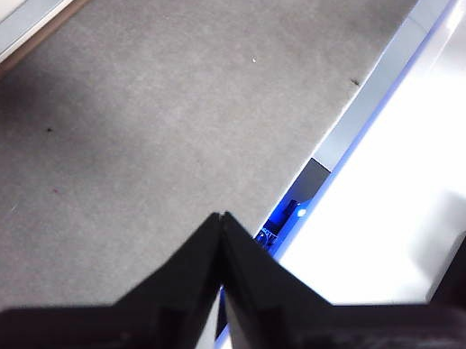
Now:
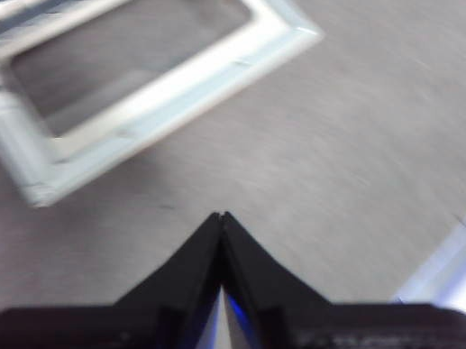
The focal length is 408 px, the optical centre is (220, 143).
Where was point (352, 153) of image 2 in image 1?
[241, 35]
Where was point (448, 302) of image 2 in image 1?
[350, 161]
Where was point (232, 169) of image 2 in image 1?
[114, 75]
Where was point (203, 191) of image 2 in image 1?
[86, 106]
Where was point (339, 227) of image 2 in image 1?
[238, 113]
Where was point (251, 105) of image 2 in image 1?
[122, 0]
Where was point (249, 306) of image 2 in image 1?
on the gripper
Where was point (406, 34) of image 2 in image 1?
out of view
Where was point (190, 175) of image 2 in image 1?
[68, 91]
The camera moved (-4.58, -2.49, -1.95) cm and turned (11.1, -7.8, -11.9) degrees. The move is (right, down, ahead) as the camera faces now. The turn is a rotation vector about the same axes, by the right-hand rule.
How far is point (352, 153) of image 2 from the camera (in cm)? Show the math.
In image 1: (241, 35)
Lens distortion: small
Without the rotation = (241, 35) rotated by (-11.1, 7.8, 11.9) degrees = (309, 127)
Disparity in x = 309 - 352 = -43 px
Pixels from centre = 309 - 220 = 89 px
Depth = (focal length * move right - pixels from centre * move ahead) / disparity = (408 * (-4.58) - 89 * (-1.95)) / (-43) = (-1868.64 - (-173.55)) / (-43) = -1695.09 / (-43) = 39.4 cm
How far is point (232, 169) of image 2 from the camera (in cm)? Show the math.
In image 1: (114, 75)
Lens distortion: small
Without the rotation = (114, 75) rotated by (-11.1, 7.8, 11.9) degrees = (180, 141)
Disparity in x = 180 - 232 = -52 px
Pixels from centre = 180 - 220 = -40 px
Depth = (focal length * move right - pixels from centre * move ahead) / disparity = (408 * (-4.58) - (-40) * (-1.95)) / (-52) = (-1868.64 - 78) / (-52) = -1946.64 / (-52) = 37.4 cm
